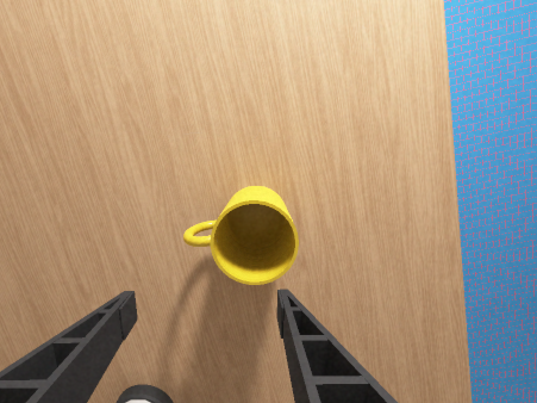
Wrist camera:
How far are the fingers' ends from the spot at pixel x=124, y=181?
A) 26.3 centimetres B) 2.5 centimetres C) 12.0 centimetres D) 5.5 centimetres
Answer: A)
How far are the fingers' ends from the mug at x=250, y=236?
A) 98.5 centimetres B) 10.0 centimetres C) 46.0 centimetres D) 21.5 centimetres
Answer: D)
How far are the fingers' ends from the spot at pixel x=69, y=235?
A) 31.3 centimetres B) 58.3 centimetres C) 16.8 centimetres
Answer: A)
